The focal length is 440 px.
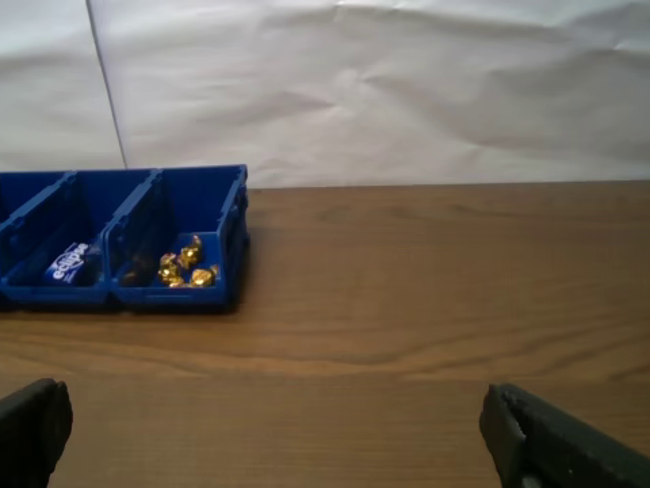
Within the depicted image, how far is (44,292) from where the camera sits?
35.7 cm

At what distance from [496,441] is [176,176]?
43.5cm

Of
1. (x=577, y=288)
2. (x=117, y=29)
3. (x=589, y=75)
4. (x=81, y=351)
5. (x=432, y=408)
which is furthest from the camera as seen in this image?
(x=589, y=75)

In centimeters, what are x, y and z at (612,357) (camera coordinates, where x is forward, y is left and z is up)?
(34.1, -20.7, -8.2)

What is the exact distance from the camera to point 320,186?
615mm

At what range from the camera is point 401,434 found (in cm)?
28.1

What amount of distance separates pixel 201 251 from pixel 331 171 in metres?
0.229

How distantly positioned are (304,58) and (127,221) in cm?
29.6

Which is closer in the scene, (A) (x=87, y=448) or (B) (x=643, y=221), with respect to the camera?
(A) (x=87, y=448)

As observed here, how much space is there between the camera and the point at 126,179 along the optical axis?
471 millimetres

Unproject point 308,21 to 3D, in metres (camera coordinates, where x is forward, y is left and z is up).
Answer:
(0.511, 0.021, 0.256)

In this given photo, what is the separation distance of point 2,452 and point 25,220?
37.8 centimetres

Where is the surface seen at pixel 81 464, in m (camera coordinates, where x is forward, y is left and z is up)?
(0.256, 0.149, -0.135)

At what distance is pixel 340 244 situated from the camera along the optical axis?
48.5 centimetres

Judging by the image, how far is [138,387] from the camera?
31.0cm

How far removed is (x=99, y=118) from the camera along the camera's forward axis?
56.1 centimetres

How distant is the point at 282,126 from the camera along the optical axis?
1.876 feet

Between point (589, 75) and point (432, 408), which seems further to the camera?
point (589, 75)

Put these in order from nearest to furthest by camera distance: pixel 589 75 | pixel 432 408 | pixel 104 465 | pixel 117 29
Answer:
pixel 104 465, pixel 432 408, pixel 117 29, pixel 589 75

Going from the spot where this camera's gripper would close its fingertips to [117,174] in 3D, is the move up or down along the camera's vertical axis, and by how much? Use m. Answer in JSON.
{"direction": "up", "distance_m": 0.109}

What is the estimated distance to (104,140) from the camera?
576 millimetres

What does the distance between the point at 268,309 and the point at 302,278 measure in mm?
56

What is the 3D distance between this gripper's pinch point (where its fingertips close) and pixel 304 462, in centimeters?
19.1

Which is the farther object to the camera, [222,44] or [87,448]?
[222,44]

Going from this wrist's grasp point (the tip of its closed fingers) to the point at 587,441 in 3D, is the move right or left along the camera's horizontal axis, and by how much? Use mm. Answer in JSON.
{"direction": "right", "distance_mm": 52}

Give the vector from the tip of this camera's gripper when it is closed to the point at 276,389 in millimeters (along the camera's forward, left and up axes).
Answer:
(211, 25, -71)

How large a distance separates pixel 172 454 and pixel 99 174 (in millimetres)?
330
